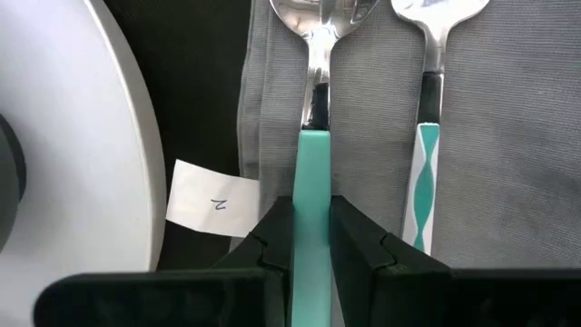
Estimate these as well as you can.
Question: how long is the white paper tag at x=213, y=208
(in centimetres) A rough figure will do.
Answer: 4

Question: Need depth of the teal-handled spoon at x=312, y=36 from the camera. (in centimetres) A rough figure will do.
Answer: 10

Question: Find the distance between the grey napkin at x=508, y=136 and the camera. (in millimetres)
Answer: 94

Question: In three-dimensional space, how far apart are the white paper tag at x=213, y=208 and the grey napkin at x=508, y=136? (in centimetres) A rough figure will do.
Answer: 11

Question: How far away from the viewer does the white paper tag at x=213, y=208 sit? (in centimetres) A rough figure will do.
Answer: 12

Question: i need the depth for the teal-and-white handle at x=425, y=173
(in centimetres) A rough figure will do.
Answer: 10

